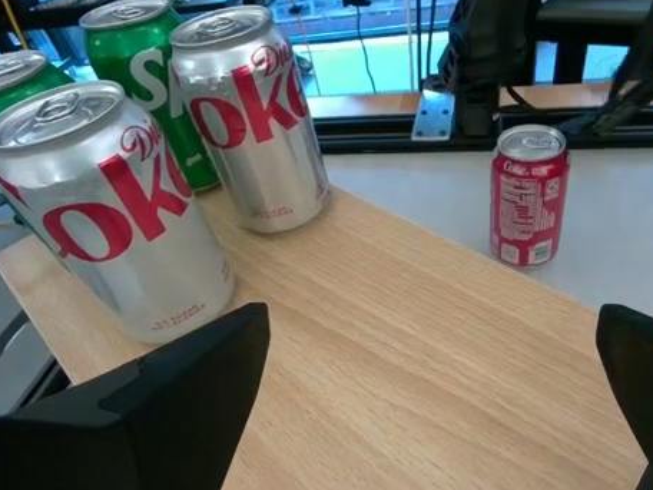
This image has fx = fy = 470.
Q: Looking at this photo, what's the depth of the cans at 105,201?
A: 19.6 cm.
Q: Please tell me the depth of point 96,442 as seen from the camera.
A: 5.9 cm.
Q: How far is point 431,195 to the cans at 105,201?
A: 40.2 cm.
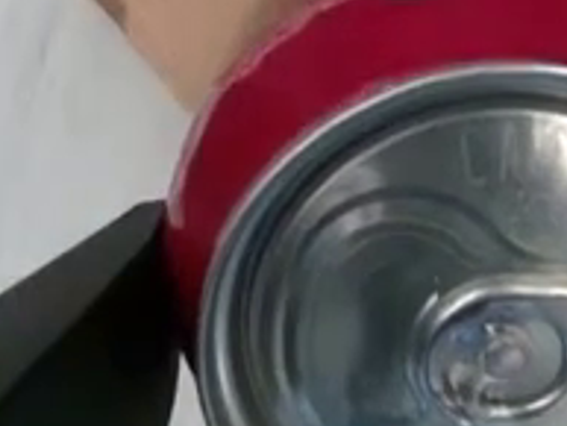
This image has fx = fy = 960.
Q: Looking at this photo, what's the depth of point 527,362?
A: 8.4 cm.
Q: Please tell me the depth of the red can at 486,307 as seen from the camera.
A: 8.2 cm.
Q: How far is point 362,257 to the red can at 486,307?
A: 1.1 cm.
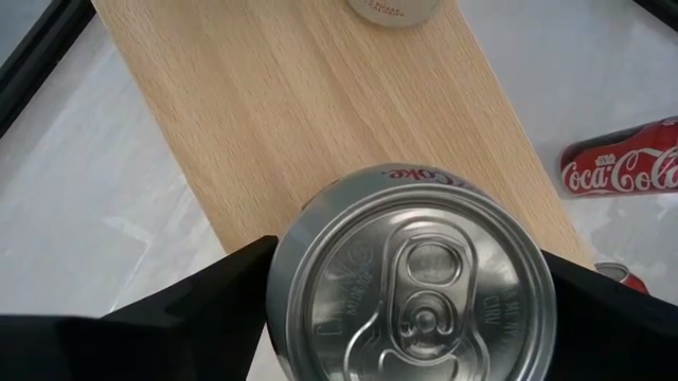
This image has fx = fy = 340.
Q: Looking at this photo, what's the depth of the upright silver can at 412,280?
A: 7.3 cm.
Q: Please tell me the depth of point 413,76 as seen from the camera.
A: 21.1 cm.
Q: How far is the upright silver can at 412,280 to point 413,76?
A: 16.9 cm.
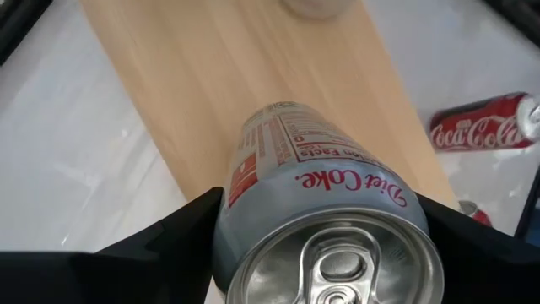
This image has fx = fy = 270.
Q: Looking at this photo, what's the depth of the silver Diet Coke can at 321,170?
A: 7.4 cm.
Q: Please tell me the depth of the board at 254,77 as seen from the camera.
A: 20.1 cm.
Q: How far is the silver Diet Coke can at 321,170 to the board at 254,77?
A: 14.4 cm.
